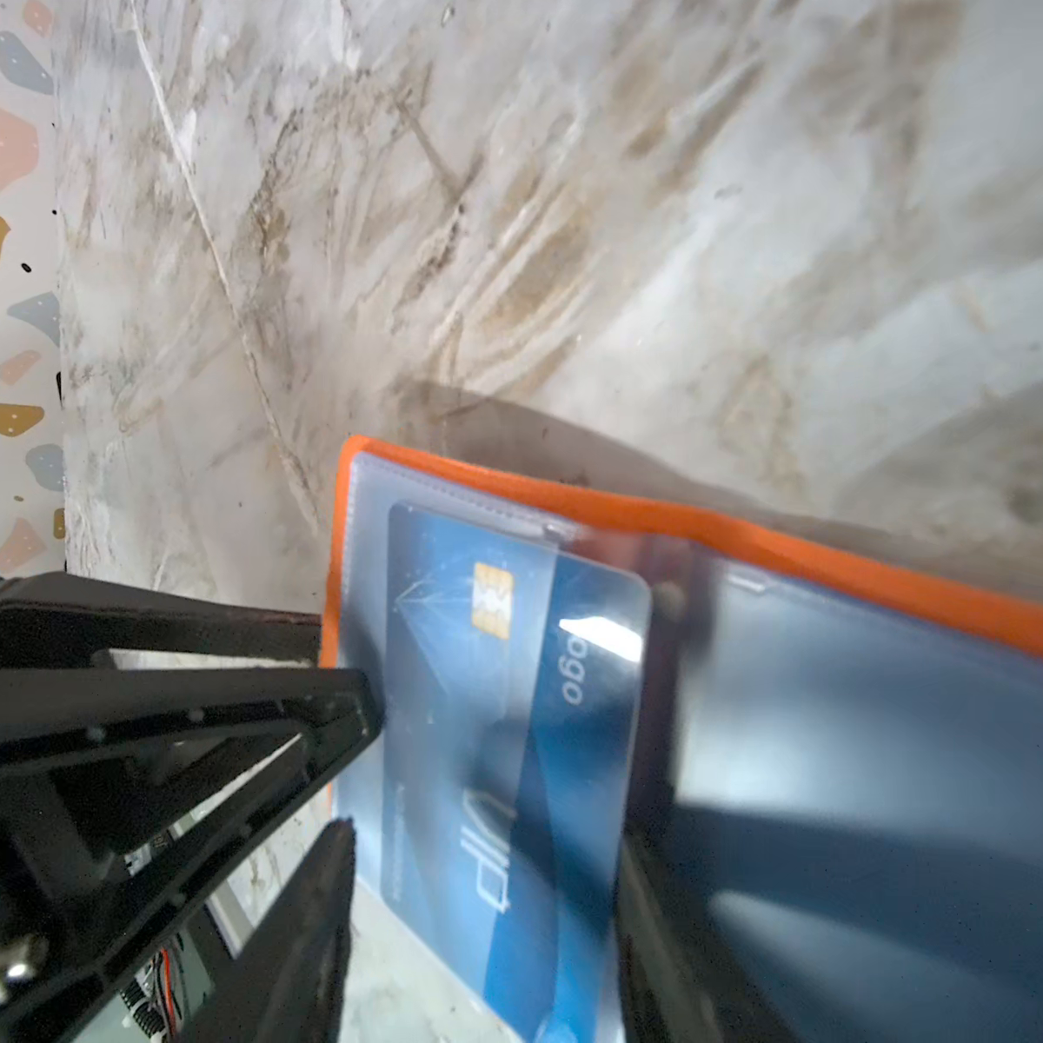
Which of the image's two halves, left or right, should you print if you want the part of the orange cover located at 897,588 out of the print?
Answer: left
Pushing it away from the image centre, which direction does the orange cover located at 897,588 go: left or right?
Answer: right
